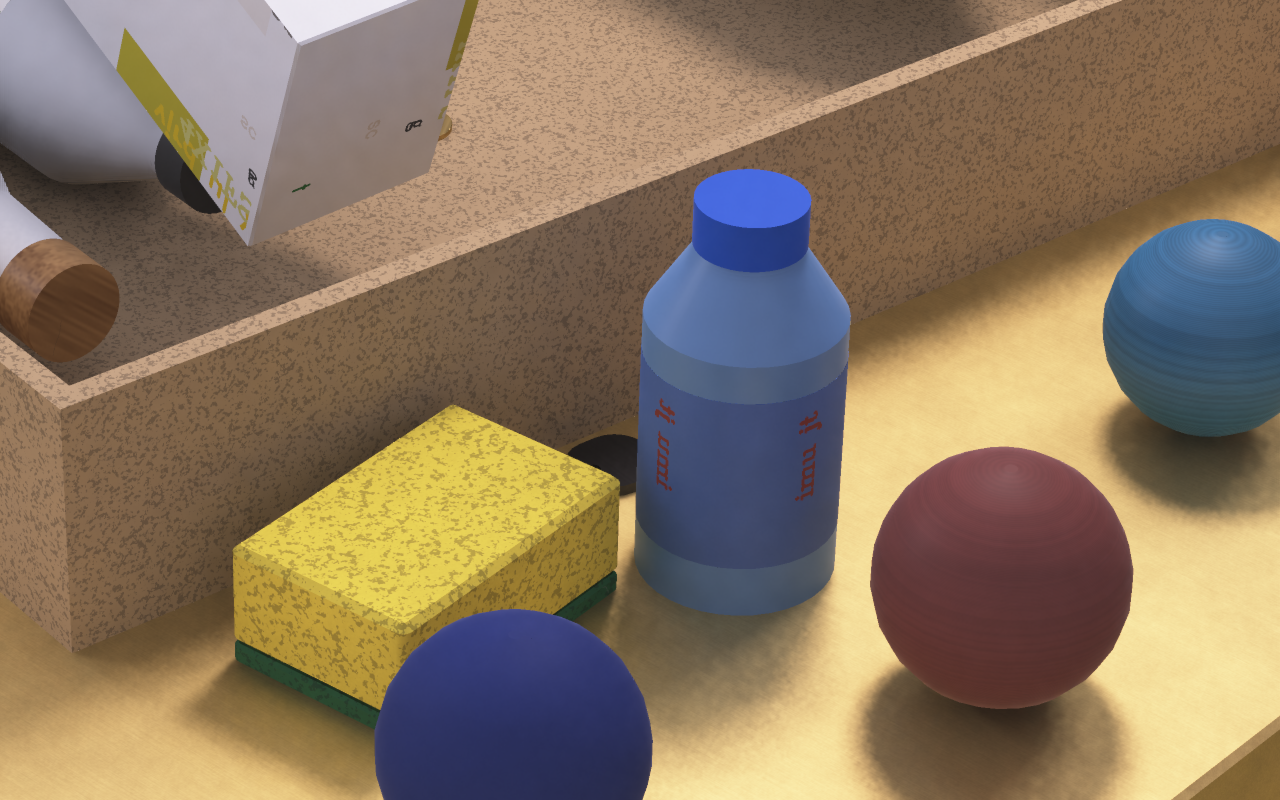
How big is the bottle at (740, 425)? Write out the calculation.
True span: about 11.9 cm
Edges: (730, 614), (754, 169)
Span in the image = sqrt((754 - 730)^2 + (614 - 169)^2) = 446 px
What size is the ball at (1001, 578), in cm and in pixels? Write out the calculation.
True span: about 6.6 cm
Edges: (908, 485), (1094, 670)
Span in the image = sqrt((1094 - 908)^2 + (670 - 485)^2) = 262 px
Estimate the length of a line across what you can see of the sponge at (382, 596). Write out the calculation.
True span: about 10.1 cm
Edges: (265, 674), (585, 464)
Span in the image = sqrt((585 - 265)^2 + (674 - 464)^2) = 383 px
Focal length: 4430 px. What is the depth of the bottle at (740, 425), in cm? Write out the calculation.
Distance = focal length * true span / span in the image = 4430 * 11.9 / 446 = 118.2 cm
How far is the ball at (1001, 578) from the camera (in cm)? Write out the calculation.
Distance = focal length * true span / span in the image = 4430 * 6.6 / 262 = 111.6 cm
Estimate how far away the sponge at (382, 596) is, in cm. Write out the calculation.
Distance = focal length * true span / span in the image = 4430 * 10.1 / 383 = 116.8 cm
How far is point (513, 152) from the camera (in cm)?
136.6
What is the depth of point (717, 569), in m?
1.161
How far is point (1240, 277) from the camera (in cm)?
121.2
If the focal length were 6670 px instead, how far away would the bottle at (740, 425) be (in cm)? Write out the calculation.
Distance = focal length * true span / span in the image = 6670 * 11.9 / 446 = 178.0 cm
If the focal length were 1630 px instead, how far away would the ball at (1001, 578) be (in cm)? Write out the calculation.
Distance = focal length * true span / span in the image = 1630 * 6.6 / 262 = 41.1 cm
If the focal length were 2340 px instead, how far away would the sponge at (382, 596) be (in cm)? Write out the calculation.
Distance = focal length * true span / span in the image = 2340 * 10.1 / 383 = 61.7 cm
